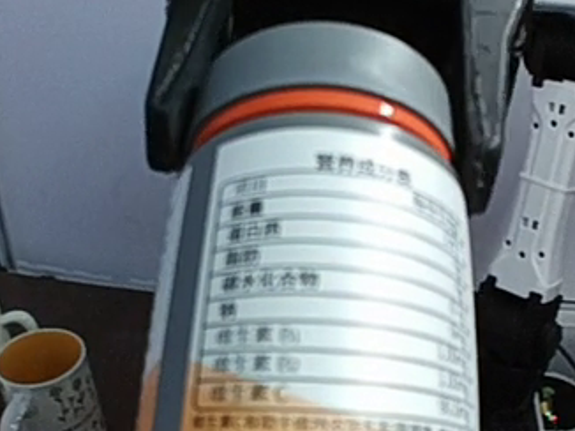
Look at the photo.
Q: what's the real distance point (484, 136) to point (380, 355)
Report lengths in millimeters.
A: 48 millimeters
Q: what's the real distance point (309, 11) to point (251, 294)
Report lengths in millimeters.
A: 109 millimeters
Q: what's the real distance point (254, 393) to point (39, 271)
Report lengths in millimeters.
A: 953 millimeters
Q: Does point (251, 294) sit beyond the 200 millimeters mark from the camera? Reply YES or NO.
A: NO
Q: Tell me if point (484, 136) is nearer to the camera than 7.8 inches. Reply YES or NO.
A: YES
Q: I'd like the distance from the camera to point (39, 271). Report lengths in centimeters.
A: 92.6 centimeters
